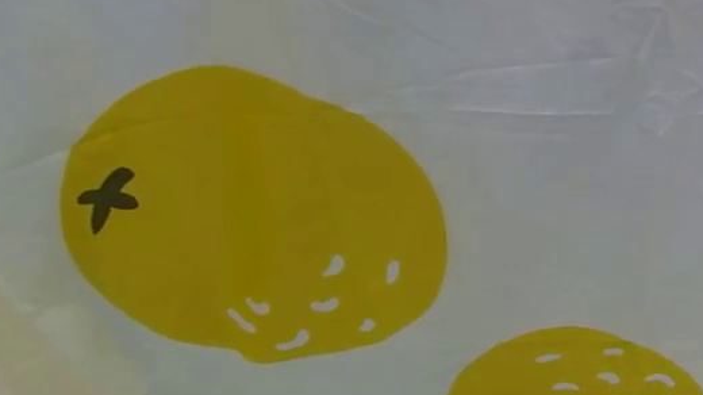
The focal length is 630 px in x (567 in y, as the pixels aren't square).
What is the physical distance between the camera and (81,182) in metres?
0.589

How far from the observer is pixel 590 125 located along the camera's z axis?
488 millimetres

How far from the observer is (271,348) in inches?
27.11

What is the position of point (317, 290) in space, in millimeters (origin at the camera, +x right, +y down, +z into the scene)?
(-34, 100, 641)

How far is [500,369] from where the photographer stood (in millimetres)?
652

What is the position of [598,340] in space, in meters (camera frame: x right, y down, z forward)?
(0.243, 0.158, 0.595)

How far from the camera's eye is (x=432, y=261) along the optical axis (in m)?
0.596

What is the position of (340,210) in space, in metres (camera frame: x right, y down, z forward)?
(-0.009, 0.013, 0.589)

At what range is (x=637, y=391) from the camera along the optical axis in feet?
2.045

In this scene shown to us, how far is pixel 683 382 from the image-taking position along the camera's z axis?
59.5 centimetres

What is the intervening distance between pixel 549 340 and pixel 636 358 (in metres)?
0.098

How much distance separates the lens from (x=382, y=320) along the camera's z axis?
64.6 centimetres

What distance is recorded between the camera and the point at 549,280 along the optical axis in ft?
1.877
